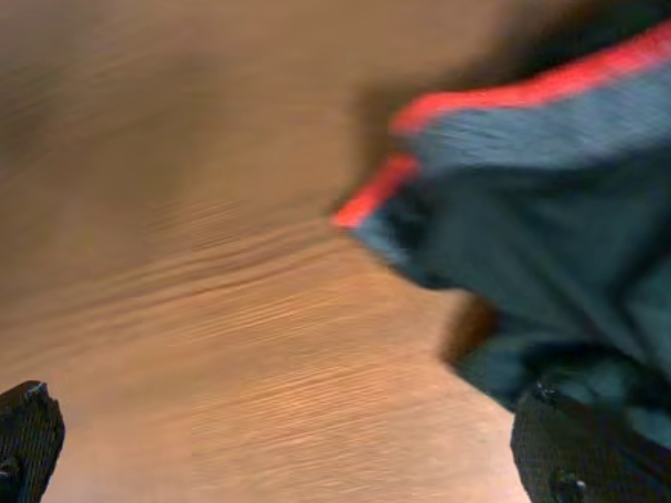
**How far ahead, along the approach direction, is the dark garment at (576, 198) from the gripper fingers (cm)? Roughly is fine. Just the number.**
18

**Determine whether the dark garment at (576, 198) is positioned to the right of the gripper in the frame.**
Yes.

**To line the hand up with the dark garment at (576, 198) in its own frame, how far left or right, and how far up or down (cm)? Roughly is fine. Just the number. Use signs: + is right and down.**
(16, 3)

